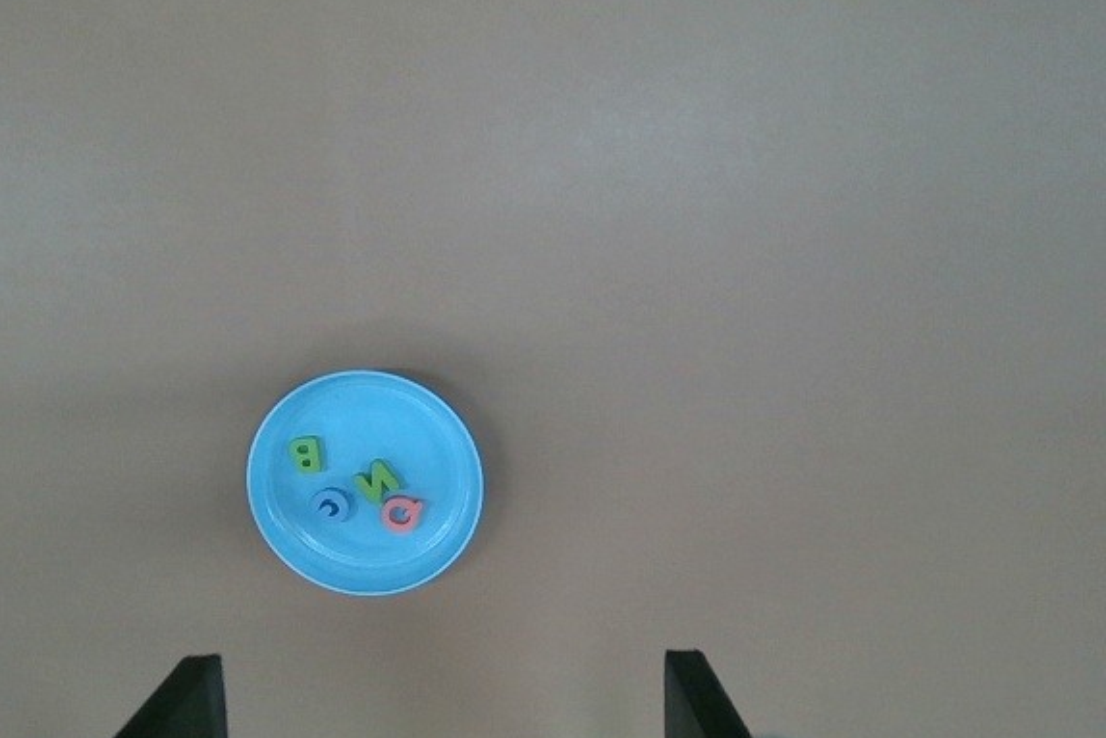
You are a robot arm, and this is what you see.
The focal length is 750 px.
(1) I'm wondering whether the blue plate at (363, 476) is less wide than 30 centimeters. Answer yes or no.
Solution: yes
